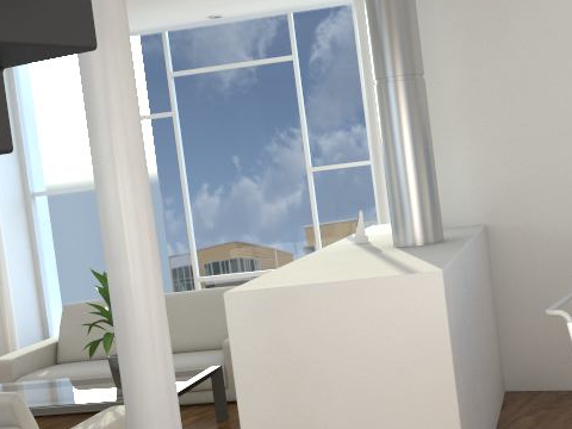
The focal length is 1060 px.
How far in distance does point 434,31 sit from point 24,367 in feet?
10.2

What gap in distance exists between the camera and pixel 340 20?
793 centimetres

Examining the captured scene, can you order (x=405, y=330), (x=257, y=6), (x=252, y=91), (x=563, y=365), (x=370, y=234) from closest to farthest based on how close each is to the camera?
(x=405, y=330)
(x=563, y=365)
(x=370, y=234)
(x=257, y=6)
(x=252, y=91)

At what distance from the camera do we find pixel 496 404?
468 cm

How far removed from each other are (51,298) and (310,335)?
218 inches

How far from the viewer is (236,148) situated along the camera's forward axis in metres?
8.22

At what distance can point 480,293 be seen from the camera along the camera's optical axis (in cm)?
455

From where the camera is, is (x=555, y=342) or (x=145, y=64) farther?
(x=145, y=64)

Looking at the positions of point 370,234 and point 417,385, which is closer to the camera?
point 417,385

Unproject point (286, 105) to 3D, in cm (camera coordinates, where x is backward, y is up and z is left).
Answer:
(-808, 83, -1)

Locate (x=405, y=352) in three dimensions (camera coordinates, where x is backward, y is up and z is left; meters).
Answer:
(-3.45, -0.45, -0.39)

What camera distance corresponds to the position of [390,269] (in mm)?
3633

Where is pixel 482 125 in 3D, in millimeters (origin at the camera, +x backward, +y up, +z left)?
(-5138, 437, -964)

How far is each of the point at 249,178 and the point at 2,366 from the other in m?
2.64

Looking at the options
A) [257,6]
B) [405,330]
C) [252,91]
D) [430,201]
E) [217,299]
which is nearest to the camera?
[405,330]

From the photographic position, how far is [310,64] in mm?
8012

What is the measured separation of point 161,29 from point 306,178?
1.57m

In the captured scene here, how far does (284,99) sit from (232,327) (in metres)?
4.66

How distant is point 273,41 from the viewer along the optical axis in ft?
26.5

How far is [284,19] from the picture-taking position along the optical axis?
805 centimetres

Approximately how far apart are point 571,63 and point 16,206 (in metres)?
5.05

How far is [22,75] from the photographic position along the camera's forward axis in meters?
8.64

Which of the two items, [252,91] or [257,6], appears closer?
[257,6]
